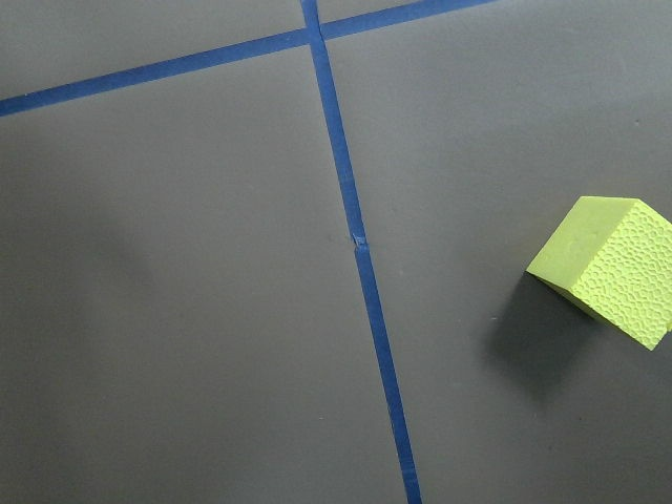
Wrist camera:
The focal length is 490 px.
please estimate depth for the point at (151, 308)
A rough figure will do. Tell me briefly.
33 cm or so.
If I'm looking through this camera, how far away is the point at (184, 317)? A rough figure will do. Tell me briefly.
That's 33 cm.
Can you tell how far the point at (342, 278) is from the camera? A rough figure will do. Tell me briefly.
Looks like 32 cm.
Depth estimate for the point at (155, 469), please. A rough figure will do. Tell me briefly.
That's 34 cm.
Can you tell how far the point at (466, 373) is from the camera? A rough figure will do. Tell me briefly.
It's roughly 33 cm from the lens.
Distance of the point at (8, 100) from the lens? A rough figure will do. Tell me briefly.
The camera is 31 cm from the point at (8, 100).
